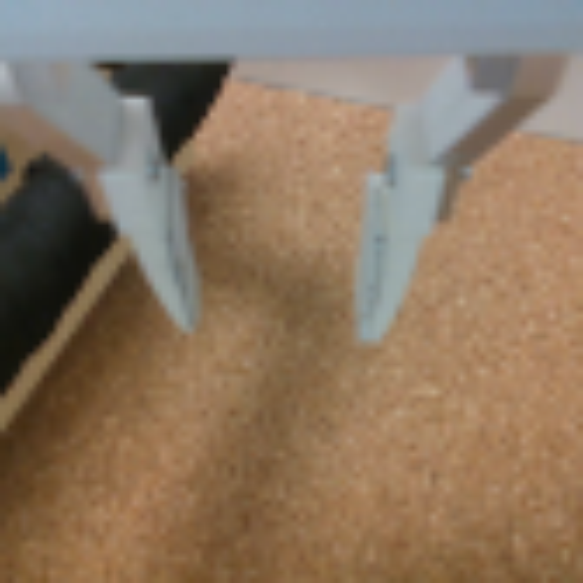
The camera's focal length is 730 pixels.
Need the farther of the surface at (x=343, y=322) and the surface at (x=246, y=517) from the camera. surface at (x=343, y=322)
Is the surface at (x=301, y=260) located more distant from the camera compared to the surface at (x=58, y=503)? yes
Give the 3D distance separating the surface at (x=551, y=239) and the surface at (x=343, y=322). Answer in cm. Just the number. 12.2
